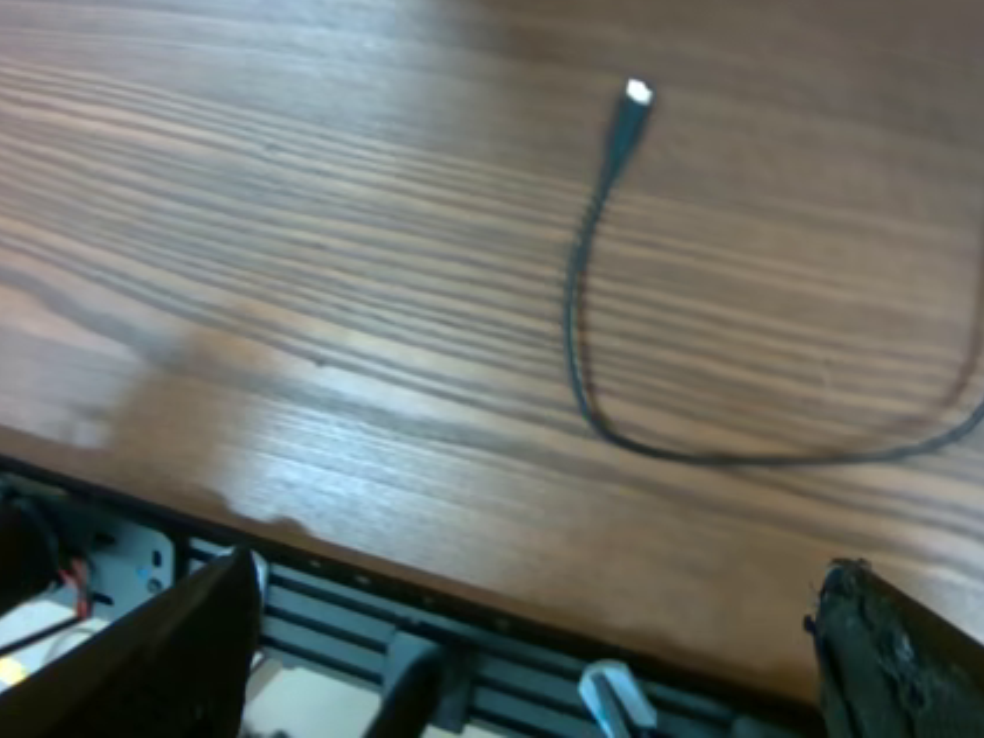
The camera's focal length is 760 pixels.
To line the gripper up with the charger at (632, 99), it needs to move 3.9 cm right.
Looking down the gripper's axis, the fingertips are behind the charger at (632, 99) by 26.5 cm.
In the wrist camera frame, the gripper points at the charger at (632, 99) by going up.
